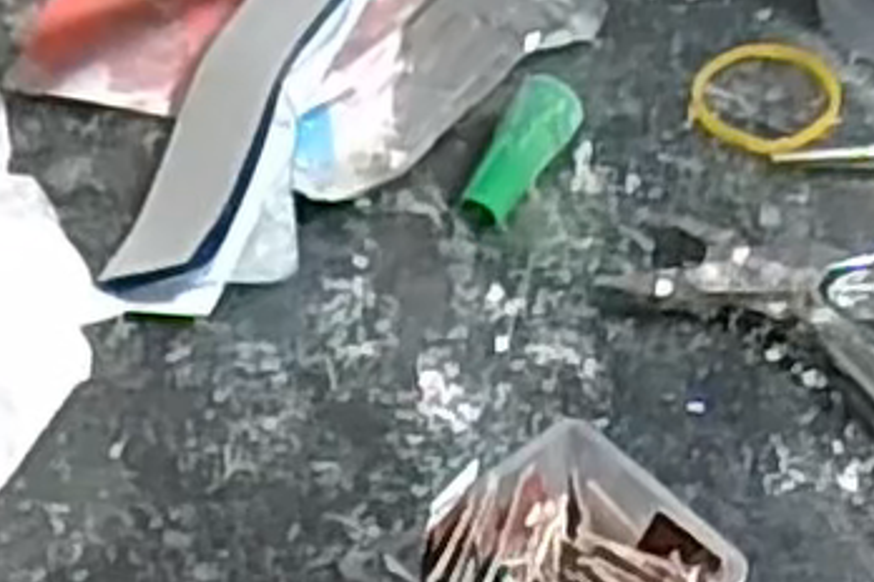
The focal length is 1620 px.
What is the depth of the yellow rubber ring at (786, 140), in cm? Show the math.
Endpoints: (686, 100), (843, 100)
Real size ~ 3.3 cm
Size in the image = 843 - 686 = 157 px
Distance from the camera = focal length * real size / size in the image = 1620 * 3.3 / 157 = 34.1 cm
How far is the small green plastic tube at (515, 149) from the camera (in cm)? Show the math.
Endpoints: (563, 80), (482, 220)
Real size ~ 3.1 cm
Size in the image = sqrt((563 - 482)**2 + (220 - 80)**2) = 162 px
Distance from the camera = focal length * real size / size in the image = 1620 * 3.1 / 162 = 31.0 cm
